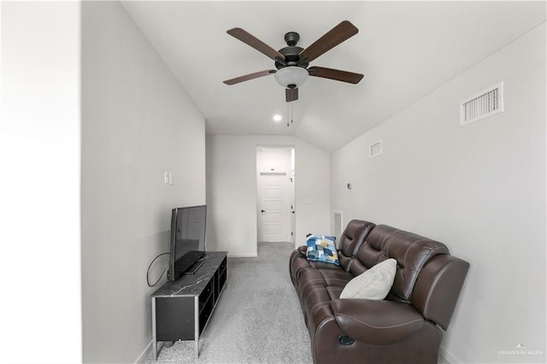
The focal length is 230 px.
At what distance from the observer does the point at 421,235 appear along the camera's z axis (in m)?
2.22

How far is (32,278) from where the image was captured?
1243 millimetres

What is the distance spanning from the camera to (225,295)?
3.13m

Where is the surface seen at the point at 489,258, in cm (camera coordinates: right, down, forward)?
(143, 51, 154)

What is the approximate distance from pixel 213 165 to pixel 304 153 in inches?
81.4

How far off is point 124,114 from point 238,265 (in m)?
3.53

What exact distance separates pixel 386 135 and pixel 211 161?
3.58m

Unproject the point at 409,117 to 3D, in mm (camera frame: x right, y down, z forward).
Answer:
(1423, -674, 2436)

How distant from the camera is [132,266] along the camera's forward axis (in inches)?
68.1

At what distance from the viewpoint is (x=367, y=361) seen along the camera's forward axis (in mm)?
1540

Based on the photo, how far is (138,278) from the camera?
1802 millimetres

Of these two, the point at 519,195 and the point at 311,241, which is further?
the point at 311,241

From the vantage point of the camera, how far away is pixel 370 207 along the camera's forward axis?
336 cm

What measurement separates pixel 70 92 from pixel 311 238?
280 centimetres

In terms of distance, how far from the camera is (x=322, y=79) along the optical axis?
270 cm

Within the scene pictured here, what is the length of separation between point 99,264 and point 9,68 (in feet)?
3.81

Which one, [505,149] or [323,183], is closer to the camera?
[505,149]

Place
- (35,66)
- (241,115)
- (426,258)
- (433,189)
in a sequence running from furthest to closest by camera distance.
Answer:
(241,115) → (433,189) → (426,258) → (35,66)

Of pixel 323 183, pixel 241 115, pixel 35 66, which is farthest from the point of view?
pixel 323 183

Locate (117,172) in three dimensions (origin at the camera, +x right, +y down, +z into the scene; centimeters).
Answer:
(-104, -7, 155)

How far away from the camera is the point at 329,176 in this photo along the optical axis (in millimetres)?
5359

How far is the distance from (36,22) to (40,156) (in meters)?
0.73

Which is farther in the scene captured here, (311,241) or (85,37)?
(311,241)
